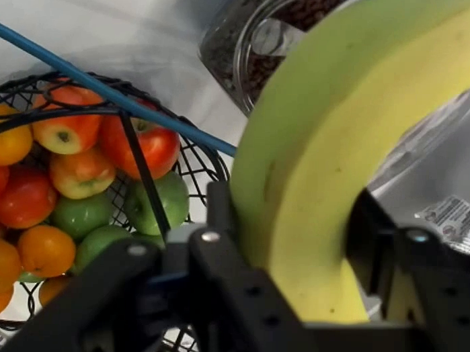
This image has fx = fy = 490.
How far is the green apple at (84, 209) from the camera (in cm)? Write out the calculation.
Actual span ≈ 5.9 cm
Edges: (57, 226), (107, 196)
Apparent span = √((107 - 57)² + (226 - 196)²) = 58 px
Depth = focal length × actual span / apparent span = 490 × 5.9 / 58 = 49.8 cm
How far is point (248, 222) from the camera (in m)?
0.144
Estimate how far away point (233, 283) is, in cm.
9.9
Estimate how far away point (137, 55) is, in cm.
47.4
